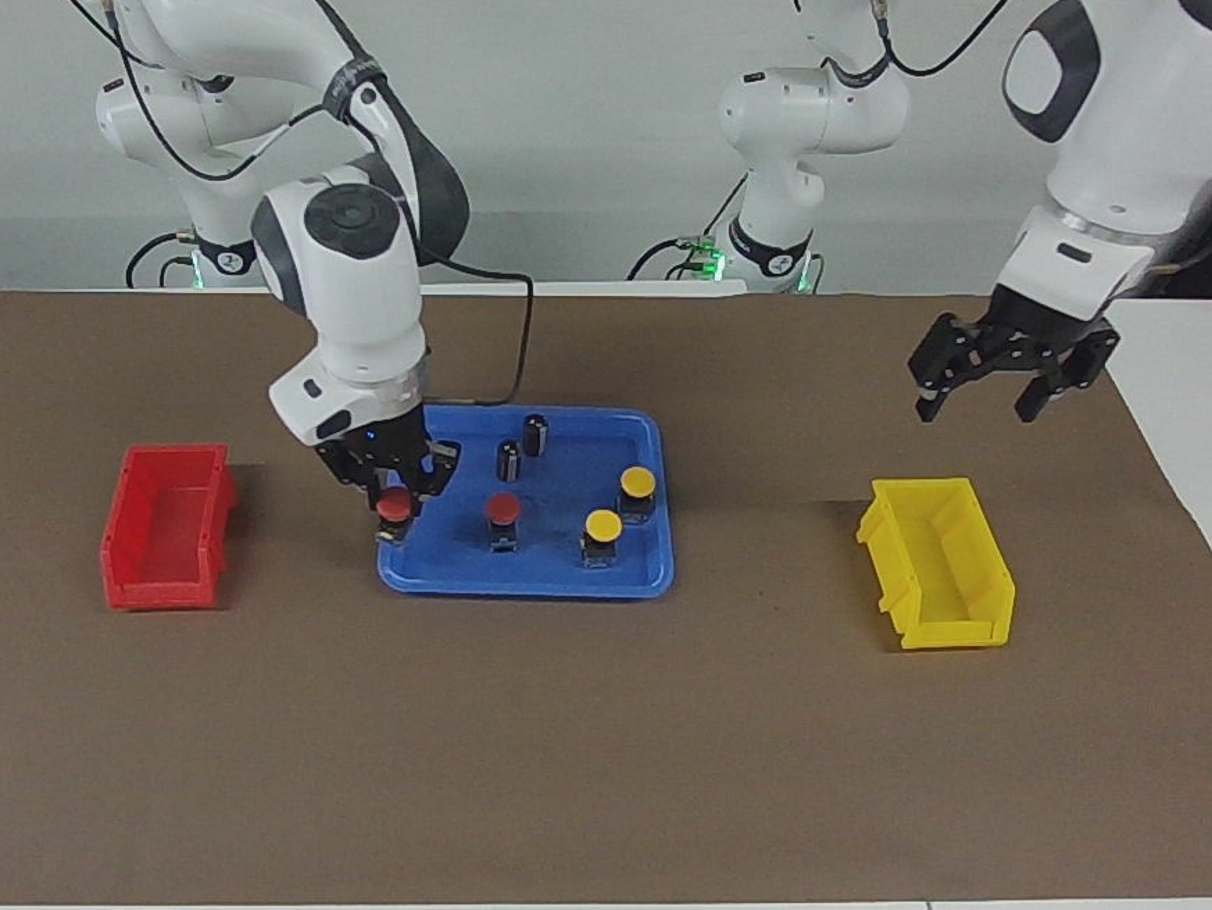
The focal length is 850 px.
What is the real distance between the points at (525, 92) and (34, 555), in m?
1.225
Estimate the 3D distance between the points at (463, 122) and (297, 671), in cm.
121.9
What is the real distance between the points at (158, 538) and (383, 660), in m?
0.307
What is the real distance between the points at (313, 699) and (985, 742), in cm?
69.6
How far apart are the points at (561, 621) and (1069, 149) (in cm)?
62.4
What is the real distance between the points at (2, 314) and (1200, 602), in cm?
156.8
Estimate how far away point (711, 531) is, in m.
1.018
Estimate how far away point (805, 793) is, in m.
0.844
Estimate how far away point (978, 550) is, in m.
0.952
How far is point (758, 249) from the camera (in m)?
1.303
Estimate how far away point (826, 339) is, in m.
1.200
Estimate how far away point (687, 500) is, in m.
1.043
